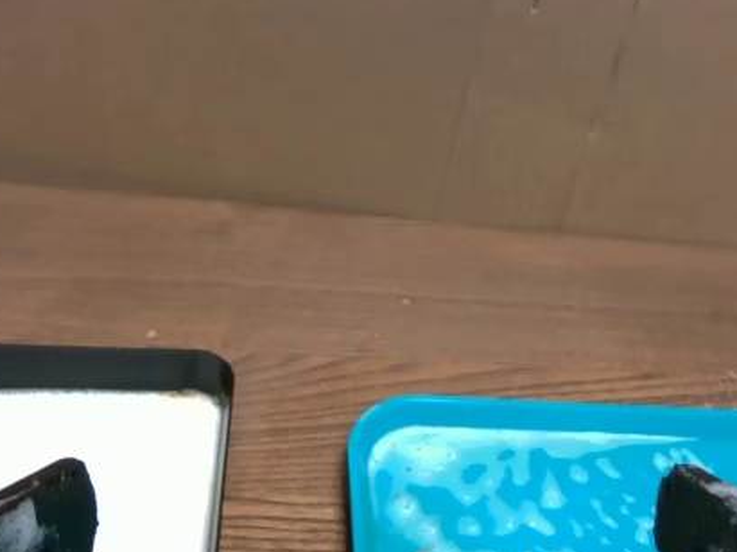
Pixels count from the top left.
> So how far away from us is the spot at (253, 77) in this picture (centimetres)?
about 54.2 cm
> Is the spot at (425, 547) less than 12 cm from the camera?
nope
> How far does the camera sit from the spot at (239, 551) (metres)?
about 0.263 m
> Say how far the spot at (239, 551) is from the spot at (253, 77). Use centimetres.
about 41.8 cm
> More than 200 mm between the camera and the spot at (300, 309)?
yep
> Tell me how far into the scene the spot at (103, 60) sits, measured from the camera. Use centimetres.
about 52.6 cm
